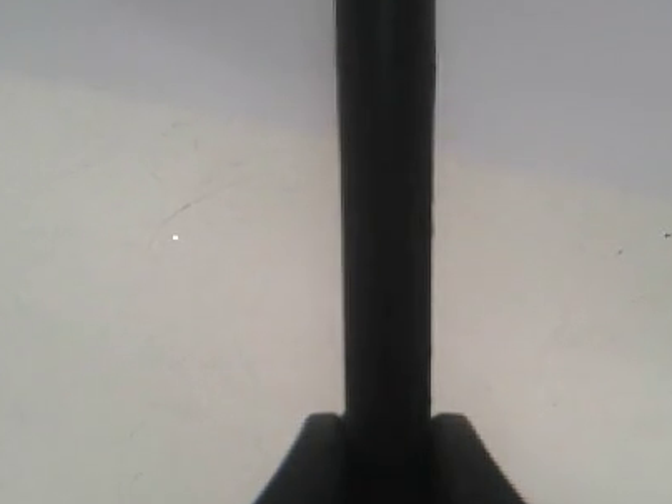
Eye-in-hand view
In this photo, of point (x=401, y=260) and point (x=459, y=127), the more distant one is point (x=459, y=127).
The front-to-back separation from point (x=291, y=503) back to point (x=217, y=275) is 0.095 m.
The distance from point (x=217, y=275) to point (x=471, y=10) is 0.079 m.
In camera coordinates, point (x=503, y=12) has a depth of 0.167 m.
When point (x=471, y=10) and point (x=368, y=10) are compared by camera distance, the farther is point (x=471, y=10).
